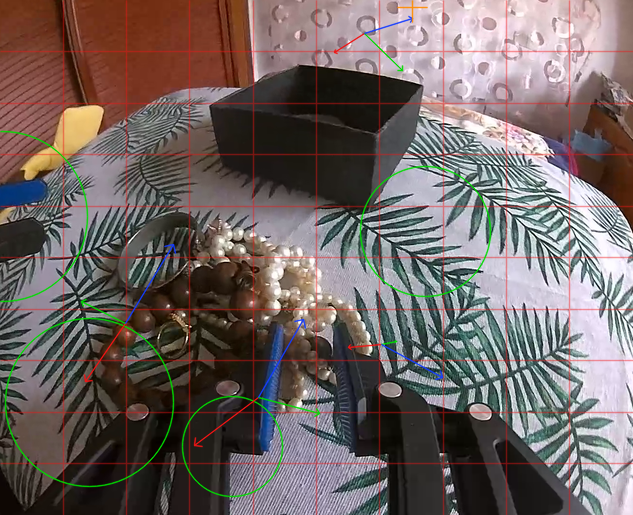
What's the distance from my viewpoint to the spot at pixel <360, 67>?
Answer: 68.2 in
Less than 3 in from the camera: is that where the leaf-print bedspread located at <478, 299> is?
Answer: no
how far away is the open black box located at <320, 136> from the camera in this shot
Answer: 6.4 in
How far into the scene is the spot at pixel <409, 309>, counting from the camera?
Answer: 5.6 in
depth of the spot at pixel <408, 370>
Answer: 4.8 in
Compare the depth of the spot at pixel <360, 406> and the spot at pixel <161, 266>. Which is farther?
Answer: the spot at pixel <161, 266>
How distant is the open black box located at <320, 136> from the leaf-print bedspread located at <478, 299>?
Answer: 5.0 in
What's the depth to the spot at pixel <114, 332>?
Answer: 4.8 in
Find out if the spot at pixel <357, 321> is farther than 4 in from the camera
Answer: yes
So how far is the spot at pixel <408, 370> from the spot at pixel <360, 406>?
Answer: 2.2 in
